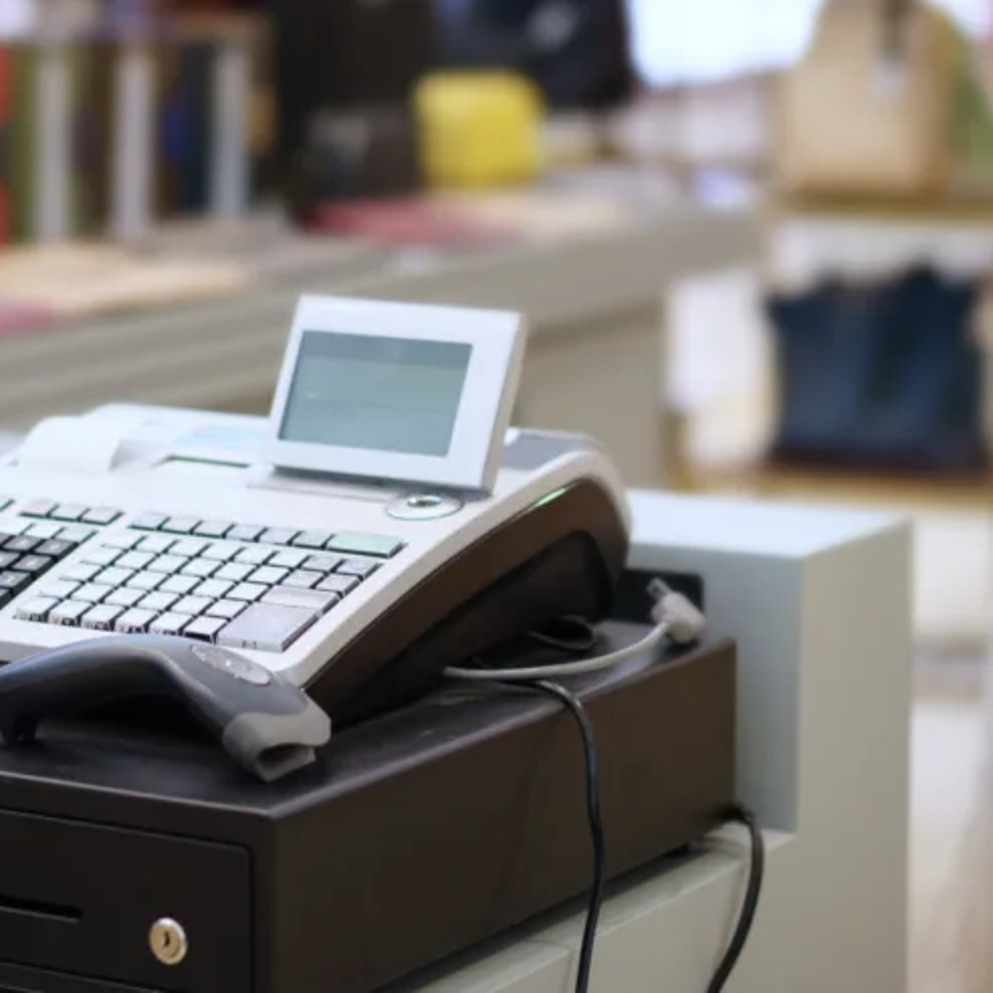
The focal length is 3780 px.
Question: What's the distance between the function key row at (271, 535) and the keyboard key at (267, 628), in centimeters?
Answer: 11.0 cm

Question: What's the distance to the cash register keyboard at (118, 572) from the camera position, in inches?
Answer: 76.6 in

